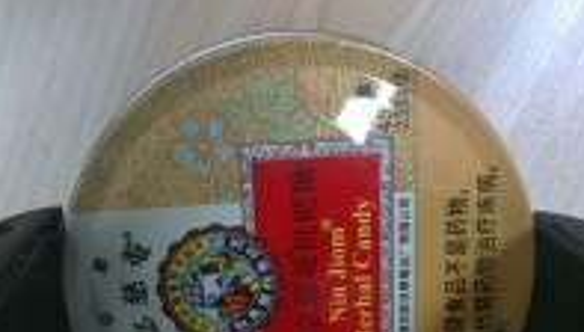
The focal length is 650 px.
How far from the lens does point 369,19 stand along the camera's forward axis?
0.171 meters

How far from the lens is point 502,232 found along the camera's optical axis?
93 millimetres

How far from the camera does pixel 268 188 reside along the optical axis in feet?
0.286

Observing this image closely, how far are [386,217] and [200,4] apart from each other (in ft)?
0.337

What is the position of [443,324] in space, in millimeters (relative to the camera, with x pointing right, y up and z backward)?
(22, -23, -93)

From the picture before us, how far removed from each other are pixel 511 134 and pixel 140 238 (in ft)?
0.382

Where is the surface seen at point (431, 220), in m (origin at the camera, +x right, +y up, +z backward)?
(0.019, -0.008, -0.090)

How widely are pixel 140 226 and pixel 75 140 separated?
0.098 metres

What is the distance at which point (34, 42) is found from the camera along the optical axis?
174mm

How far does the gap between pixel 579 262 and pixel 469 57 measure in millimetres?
95

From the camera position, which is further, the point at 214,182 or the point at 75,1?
the point at 75,1

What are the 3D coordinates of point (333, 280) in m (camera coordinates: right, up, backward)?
(0.006, -0.016, -0.090)

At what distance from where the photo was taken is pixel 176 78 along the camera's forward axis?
85 mm

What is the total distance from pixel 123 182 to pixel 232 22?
0.094 m

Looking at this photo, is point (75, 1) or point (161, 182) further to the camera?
point (75, 1)

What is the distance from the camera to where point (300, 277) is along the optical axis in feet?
0.293

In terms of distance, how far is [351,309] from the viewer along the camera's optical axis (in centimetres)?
9.1

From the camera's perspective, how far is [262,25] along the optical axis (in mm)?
172

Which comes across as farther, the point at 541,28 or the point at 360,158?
the point at 541,28

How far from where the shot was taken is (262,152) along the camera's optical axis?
0.087 meters

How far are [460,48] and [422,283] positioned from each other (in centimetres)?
9.5
